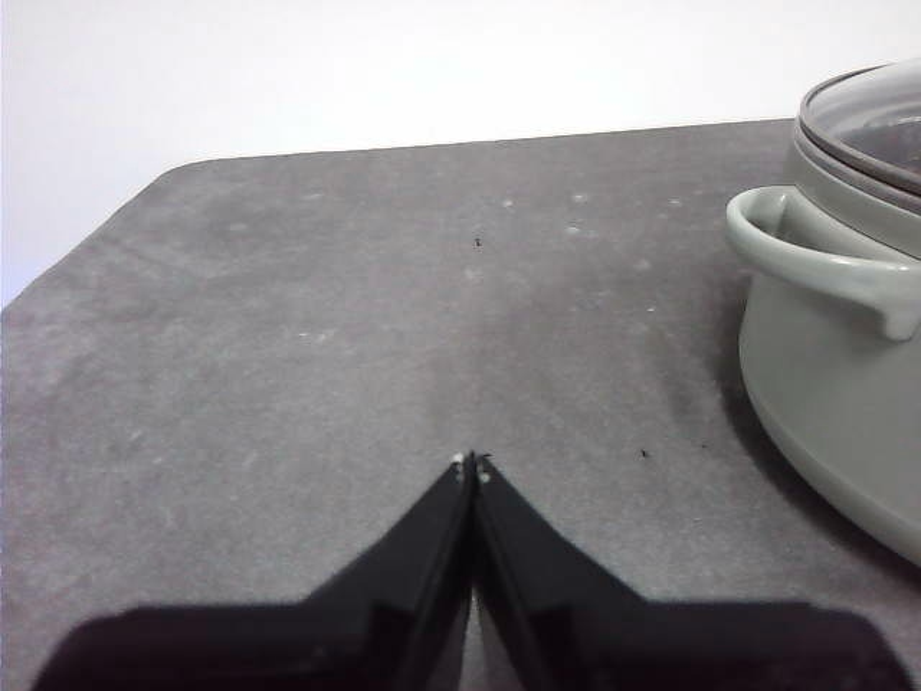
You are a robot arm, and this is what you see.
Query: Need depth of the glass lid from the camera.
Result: approx. 291 millimeters
